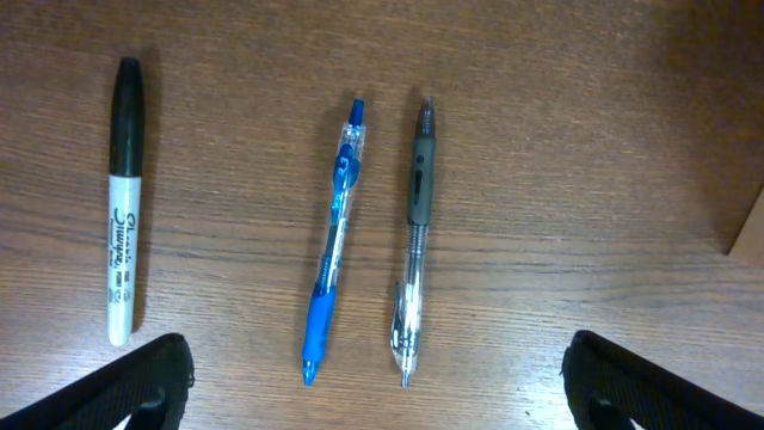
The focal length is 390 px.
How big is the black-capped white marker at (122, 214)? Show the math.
Physical size ≈ 13.5 cm
Edges: (117, 344), (130, 58)
Apparent size = √((130 - 117)² + (344 - 58)²) = 286 px
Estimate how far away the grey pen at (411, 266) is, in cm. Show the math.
Physical size ≈ 14.5 cm
Edges: (401, 385), (427, 98)
Apparent size = √((427 - 401)² + (385 - 98)²) = 288 px
Distance from the camera = focal length · physical size / apparent size = 390 · 14.5 / 288 = 19.6 cm
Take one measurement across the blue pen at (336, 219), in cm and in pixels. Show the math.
Physical size ≈ 14.4 cm
Edges: (305, 385), (360, 100)
Apparent size = √((360 - 305)² + (385 - 100)²) = 290 px
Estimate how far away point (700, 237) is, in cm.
19.7
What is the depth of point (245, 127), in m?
0.179
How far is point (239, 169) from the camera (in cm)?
18.3
